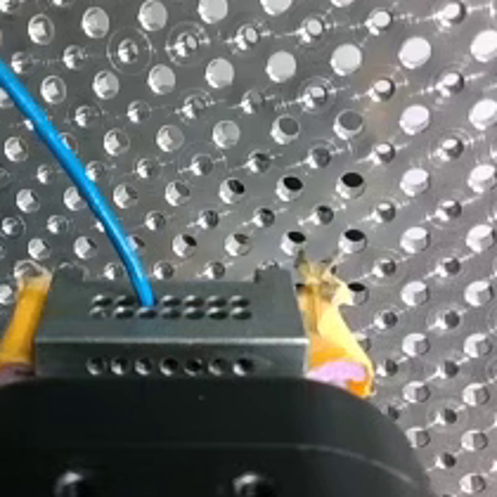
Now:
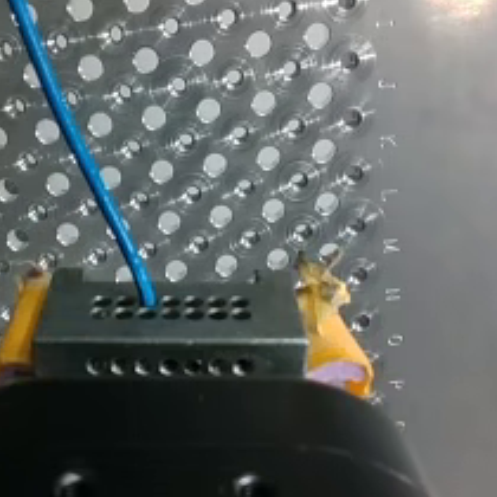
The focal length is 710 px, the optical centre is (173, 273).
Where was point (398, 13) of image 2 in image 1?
out of view
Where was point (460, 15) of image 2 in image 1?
out of view
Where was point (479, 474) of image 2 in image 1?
out of view
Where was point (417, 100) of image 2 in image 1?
out of view
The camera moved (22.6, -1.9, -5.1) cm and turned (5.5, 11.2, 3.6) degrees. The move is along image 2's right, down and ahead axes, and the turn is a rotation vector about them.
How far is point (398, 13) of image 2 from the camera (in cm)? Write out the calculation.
Same point in image 1: out of view, so can't triangulate
Estimated depth ~ 27.1 cm
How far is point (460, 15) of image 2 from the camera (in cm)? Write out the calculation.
Same point in image 1: out of view, so can't triangulate
Estimated depth ~ 27.0 cm
